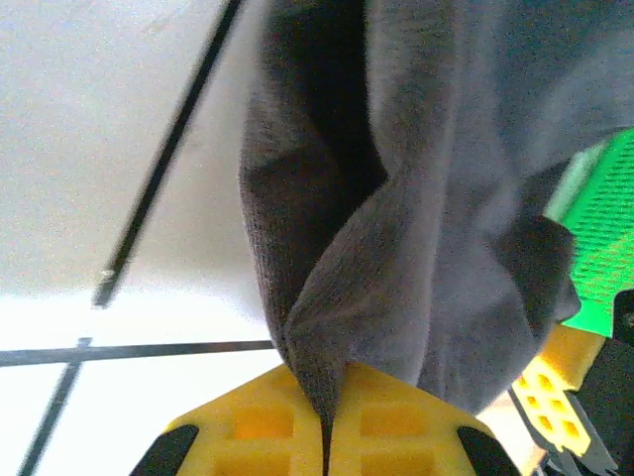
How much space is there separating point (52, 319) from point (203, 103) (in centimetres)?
5.6

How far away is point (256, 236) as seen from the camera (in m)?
0.09

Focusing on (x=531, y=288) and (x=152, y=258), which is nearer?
(x=152, y=258)

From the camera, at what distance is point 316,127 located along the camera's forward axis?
0.341 feet

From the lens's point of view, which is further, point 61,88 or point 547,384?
point 547,384

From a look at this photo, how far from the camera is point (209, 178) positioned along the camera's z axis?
9.4 centimetres

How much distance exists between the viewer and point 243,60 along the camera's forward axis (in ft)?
0.28

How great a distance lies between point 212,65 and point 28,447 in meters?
0.10

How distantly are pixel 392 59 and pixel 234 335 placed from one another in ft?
0.31

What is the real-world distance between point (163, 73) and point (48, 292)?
0.05 meters

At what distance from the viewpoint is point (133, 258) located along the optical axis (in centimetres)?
8.9

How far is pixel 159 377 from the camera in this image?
0.368ft

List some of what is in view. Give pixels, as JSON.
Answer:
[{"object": "shirt", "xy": [416, 198]}]

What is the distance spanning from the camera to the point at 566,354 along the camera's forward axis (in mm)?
189

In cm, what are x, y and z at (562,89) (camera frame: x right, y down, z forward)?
(11.8, -7.2, 18.5)

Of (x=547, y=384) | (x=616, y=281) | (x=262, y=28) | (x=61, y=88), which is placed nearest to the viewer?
(x=61, y=88)

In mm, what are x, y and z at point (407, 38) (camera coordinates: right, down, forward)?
(23, -50, 97)

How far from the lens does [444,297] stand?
7.58 inches
